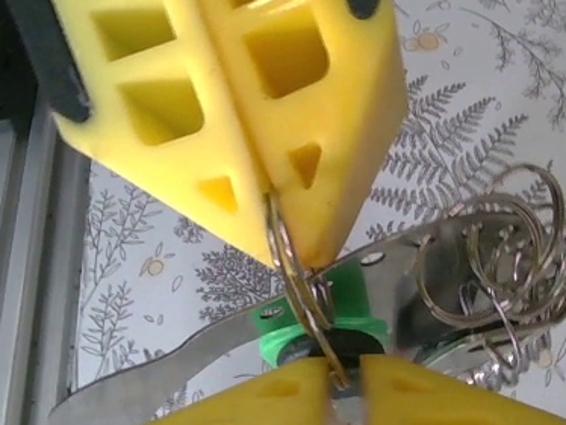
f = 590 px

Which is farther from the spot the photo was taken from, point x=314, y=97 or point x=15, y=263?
point x=15, y=263
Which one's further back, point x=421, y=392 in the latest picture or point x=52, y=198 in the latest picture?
point x=52, y=198 in the latest picture
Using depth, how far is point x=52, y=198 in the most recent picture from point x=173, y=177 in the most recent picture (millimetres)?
266 mm
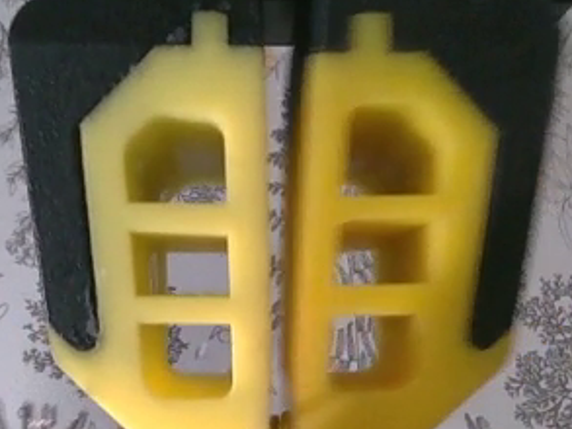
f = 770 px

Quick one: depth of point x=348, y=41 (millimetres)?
81 mm
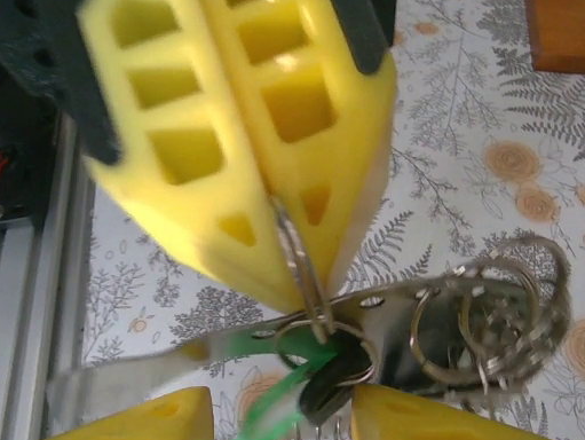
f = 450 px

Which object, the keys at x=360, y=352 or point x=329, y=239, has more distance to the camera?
the keys at x=360, y=352
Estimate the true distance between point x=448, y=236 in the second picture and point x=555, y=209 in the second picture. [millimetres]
283 mm
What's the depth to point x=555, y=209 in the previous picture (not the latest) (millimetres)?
350 mm
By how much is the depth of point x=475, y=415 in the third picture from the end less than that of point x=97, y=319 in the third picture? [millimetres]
216 mm
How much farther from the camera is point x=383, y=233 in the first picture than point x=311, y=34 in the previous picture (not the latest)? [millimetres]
198 mm
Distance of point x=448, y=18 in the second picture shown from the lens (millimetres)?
81 mm
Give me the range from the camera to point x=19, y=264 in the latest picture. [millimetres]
314 mm
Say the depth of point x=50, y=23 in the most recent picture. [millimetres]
73 mm
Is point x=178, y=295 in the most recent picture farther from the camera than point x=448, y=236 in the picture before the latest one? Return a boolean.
true
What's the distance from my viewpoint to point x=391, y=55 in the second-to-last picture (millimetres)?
82 mm
